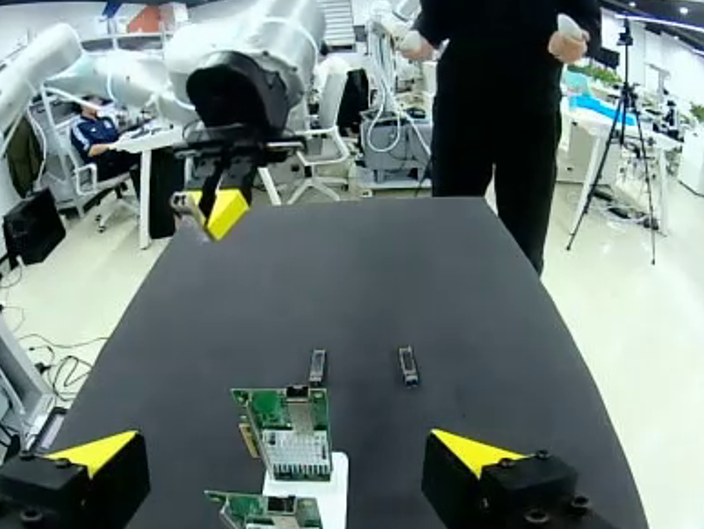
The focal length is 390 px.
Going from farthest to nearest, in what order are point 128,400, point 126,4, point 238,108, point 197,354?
1. point 126,4
2. point 197,354
3. point 128,400
4. point 238,108

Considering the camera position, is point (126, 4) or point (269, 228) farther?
point (126, 4)

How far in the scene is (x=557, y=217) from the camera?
95.47 inches

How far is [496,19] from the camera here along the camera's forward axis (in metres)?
0.732

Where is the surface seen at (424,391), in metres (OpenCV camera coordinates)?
(0.083, 0.139, 0.410)

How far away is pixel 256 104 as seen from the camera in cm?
31.5

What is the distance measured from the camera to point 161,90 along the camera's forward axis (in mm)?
455

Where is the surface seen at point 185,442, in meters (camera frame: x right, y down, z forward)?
(-0.178, 0.193, 0.359)

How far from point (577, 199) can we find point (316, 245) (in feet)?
9.115

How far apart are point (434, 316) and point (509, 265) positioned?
185 millimetres

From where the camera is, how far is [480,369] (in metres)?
0.428

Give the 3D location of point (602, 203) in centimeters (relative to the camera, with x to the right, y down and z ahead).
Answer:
(204.8, -53.9, 262.9)

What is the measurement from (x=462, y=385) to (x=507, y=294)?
0.189 meters

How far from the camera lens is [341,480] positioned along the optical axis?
12.52 inches

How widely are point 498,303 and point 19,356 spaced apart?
5.552 feet

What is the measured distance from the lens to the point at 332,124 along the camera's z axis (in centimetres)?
215.3

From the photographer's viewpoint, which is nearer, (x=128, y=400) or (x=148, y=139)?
(x=128, y=400)

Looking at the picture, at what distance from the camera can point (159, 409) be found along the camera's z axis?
39.7cm

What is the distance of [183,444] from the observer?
0.358 metres

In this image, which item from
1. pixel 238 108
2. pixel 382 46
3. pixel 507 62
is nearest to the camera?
pixel 238 108

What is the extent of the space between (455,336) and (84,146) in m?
3.156

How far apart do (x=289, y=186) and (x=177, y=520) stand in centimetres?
259.0

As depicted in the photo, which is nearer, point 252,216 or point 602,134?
point 252,216
